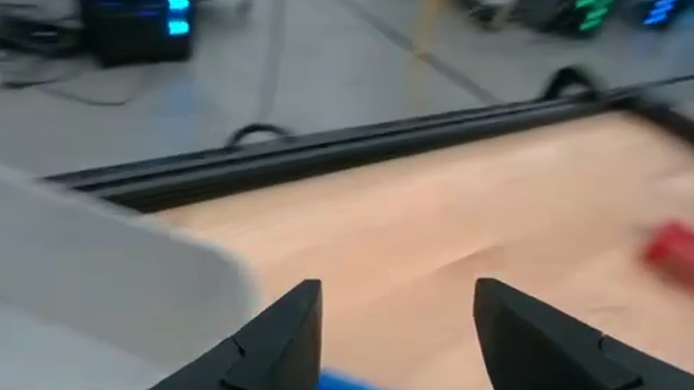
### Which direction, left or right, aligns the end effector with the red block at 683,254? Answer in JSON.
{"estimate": "right"}

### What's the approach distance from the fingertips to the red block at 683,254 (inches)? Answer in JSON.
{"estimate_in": 8.5}

